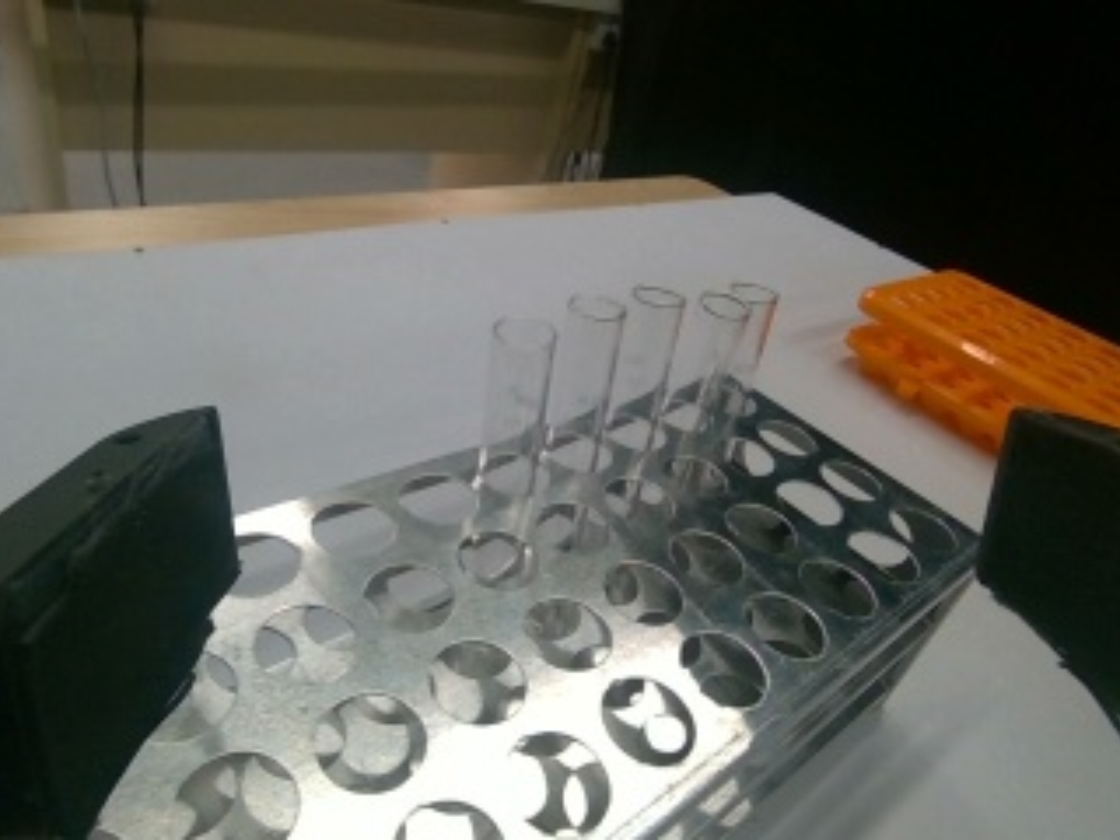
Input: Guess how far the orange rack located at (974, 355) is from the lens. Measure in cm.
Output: Looks like 40.3 cm.
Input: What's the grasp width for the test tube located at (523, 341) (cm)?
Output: About 1.4 cm across.
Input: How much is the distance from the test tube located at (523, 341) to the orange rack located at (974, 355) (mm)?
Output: I'd say 330 mm.
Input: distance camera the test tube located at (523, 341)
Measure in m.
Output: About 0.177 m from the camera.
